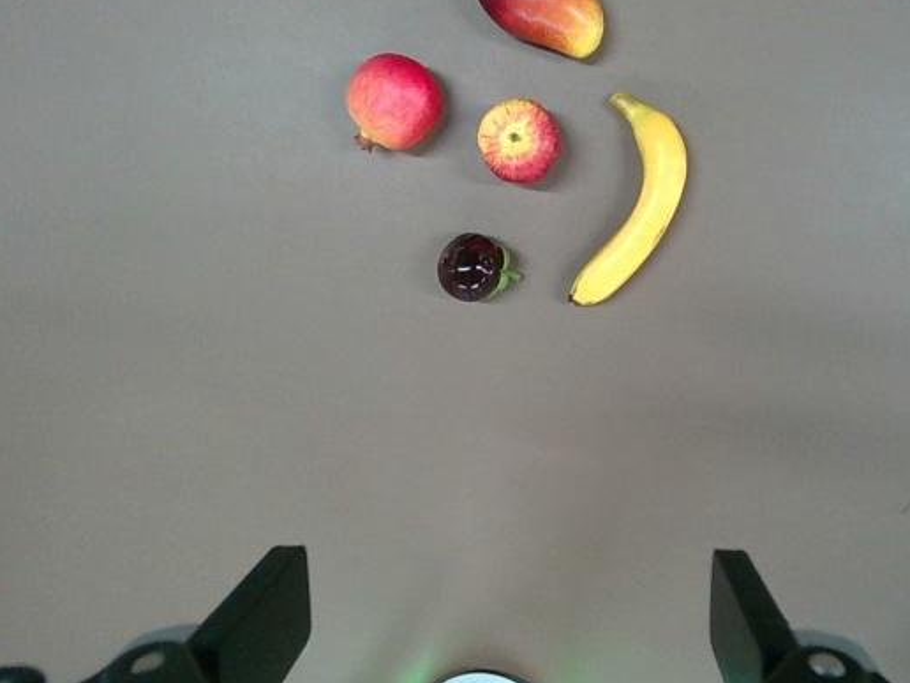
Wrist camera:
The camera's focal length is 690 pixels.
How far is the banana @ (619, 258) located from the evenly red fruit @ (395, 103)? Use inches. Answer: approximately 9.1 in
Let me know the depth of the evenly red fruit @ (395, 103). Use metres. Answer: approximately 0.566 m
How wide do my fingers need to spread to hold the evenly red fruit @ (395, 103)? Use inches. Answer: approximately 3.1 in
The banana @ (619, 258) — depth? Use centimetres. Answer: approximately 60.9 cm
